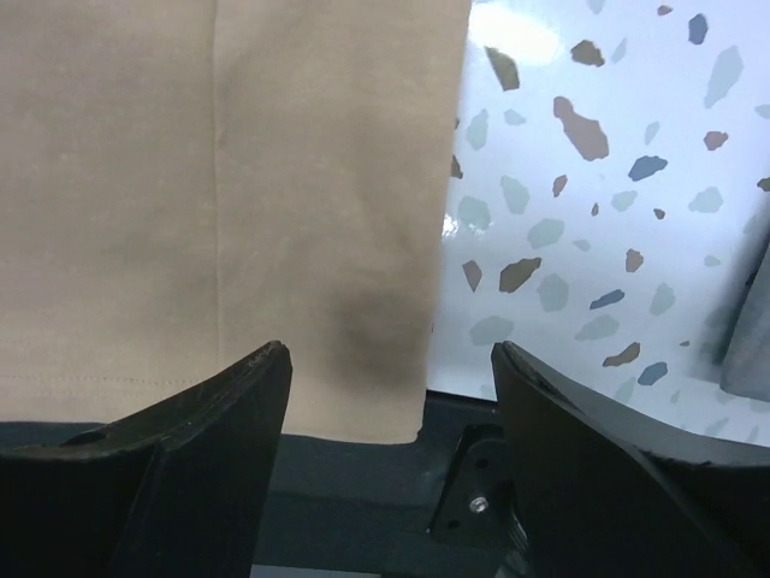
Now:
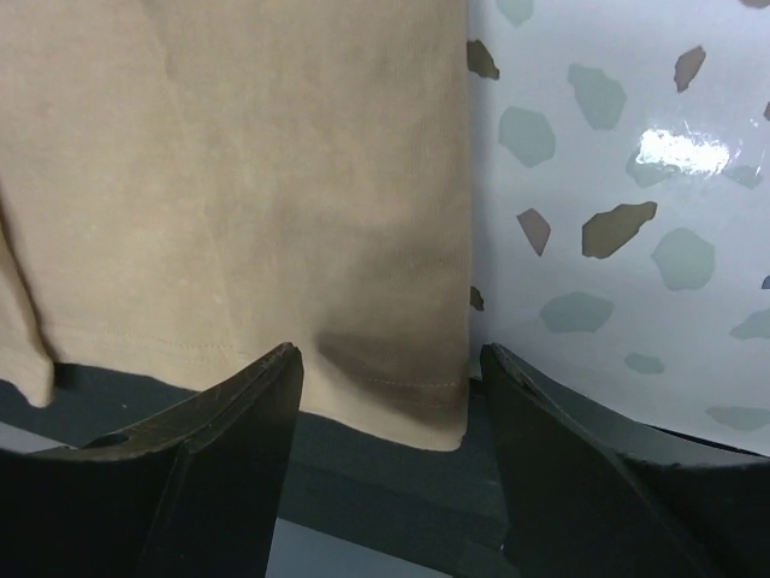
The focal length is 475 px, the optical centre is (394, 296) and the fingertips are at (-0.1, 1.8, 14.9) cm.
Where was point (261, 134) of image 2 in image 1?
[291, 197]
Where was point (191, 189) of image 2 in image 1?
[209, 237]
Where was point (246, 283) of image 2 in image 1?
[245, 318]
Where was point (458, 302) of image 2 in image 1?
[425, 325]
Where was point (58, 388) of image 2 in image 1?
out of view
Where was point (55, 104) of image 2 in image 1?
[73, 151]
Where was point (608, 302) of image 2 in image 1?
[510, 322]
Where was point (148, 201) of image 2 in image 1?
[155, 245]
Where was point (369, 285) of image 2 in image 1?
[360, 315]
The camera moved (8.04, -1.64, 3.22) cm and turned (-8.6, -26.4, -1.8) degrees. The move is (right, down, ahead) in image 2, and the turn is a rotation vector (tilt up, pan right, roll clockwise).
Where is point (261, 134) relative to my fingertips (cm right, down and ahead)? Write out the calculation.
Same point in image 1: (291, 197)
Lens distortion: small
Without the rotation = (291, 197) rotated by (8.6, 26.4, 1.8) degrees = (519, 117)
Disparity in x = 519 - 261 = 258 px
Pixels from centre = 519 - 394 = 125 px
Depth = (focal length · move right - pixels from centre · move ahead) / disparity = (475 · 8.04 - 125 · 3.22) / 258 = (3819 - 402.5) / 258 = 3416.5 / 258 = 13.2 cm
Right of the camera = (x - centre x) · depth / focal length = (261 - 394) · 13.2 / 475 = -3.7 cm
Down from the camera = (y - centre y) · depth / focal length = (134 - 296) · 13.2 / 475 = -4.5 cm
Offset = (right, down, depth) - fingertips = (-3.7, -4.5, 13.2) - (-0.1, 1.8, 14.9) = (-3.6, -6.3, -1.7) cm
If I closed now, would that point be between the fingertips? no
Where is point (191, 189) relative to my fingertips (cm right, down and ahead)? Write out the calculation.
Same point in image 1: (209, 237)
Lens distortion: small
Without the rotation = (209, 237) rotated by (8.6, 26.4, 1.8) degrees = (438, 166)
Disparity in x = 438 - 191 = 247 px
Pixels from centre = 438 - 394 = 44 px
Depth = (focal length · move right - pixels from centre · move ahead) / disparity = (475 · 8.04 - 44 · 3.22) / 247 = (3819 - 141.68) / 247 = 3677.32 / 247 = 14.9 cm
Right of the camera = (x - centre x) · depth / focal length = (191 - 394) · 14.9 / 475 = -6.4 cm
Down from the camera = (y - centre y) · depth / focal length = (189 - 296) · 14.9 / 475 = -3.4 cm
Offset = (right, down, depth) - fingertips = (-6.4, -3.4, 14.9) - (-0.1, 1.8, 14.9) = (-6.3, -5.2, 0.0) cm
If I closed now, would that point be between the fingertips? no
